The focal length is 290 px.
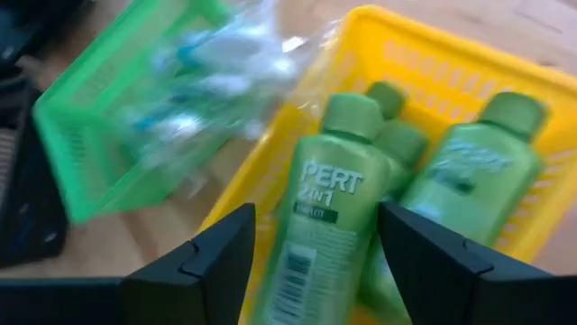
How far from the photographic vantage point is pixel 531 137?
4.09 inches

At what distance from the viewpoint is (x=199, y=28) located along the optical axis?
221 millimetres

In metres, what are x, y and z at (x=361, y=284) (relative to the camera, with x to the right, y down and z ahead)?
(0.025, 0.046, 0.111)

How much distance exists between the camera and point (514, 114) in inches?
4.19

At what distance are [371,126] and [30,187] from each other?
273mm

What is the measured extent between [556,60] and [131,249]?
300mm

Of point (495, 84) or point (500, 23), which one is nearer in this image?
point (495, 84)

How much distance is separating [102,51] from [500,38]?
25.9cm

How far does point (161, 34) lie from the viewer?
0.702 ft

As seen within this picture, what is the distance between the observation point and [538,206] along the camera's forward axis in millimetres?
99

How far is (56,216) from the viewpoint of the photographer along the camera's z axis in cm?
25.0

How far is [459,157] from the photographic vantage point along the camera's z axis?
4.29 inches

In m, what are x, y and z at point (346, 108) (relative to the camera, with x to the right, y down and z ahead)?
(0.019, -0.021, 0.111)

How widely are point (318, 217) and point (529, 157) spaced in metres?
0.077

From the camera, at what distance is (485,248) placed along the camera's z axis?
0.071 meters

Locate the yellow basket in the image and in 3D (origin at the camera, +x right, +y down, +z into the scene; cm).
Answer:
[424, 67], at (5.9, -4.4, 13.3)

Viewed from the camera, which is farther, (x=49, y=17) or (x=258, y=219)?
(x=49, y=17)

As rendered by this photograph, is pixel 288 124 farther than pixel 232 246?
Yes
